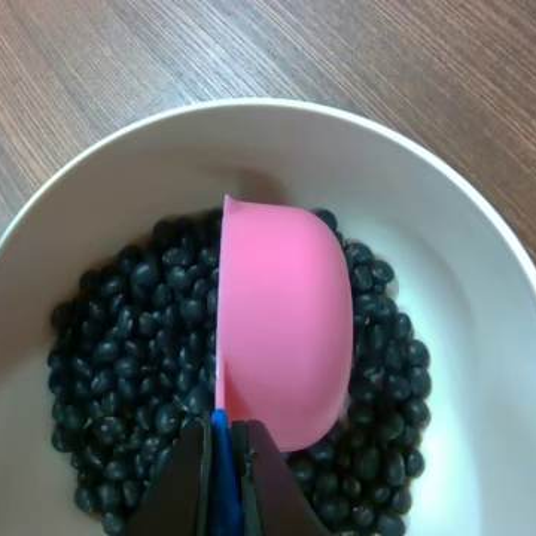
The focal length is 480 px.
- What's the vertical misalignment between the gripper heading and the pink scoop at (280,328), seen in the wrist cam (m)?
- up: 0.006 meters
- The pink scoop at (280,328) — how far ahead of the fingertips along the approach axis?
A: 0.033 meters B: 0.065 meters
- A
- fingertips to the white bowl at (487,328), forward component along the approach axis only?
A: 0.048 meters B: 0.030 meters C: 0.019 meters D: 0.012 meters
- A
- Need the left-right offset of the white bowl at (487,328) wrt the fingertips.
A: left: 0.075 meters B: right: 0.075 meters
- B
